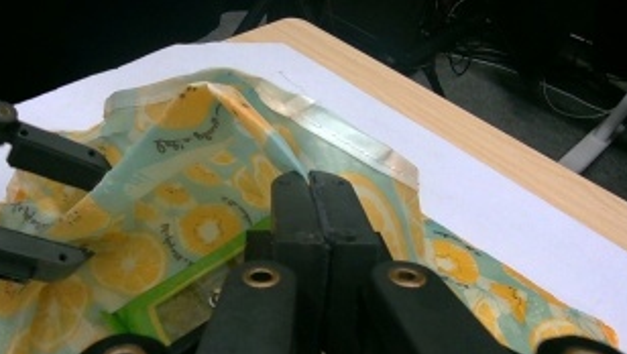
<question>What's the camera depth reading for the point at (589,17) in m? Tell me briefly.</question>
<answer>The depth of the point at (589,17) is 1.61 m.</answer>
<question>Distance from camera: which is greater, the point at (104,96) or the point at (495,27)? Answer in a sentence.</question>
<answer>In this photo, of the point at (104,96) and the point at (495,27), the more distant one is the point at (495,27).</answer>
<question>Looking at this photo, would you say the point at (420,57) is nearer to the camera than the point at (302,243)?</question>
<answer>no</answer>
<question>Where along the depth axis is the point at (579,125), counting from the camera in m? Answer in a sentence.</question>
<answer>In camera coordinates, the point at (579,125) has a depth of 1.69 m.</answer>
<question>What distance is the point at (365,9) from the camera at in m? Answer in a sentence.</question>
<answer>From the viewpoint of this photo, the point at (365,9) is 1.59 m away.</answer>
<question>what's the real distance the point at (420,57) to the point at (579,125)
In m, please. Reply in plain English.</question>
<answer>Straight-line distance, the point at (420,57) to the point at (579,125): 0.61 m.</answer>
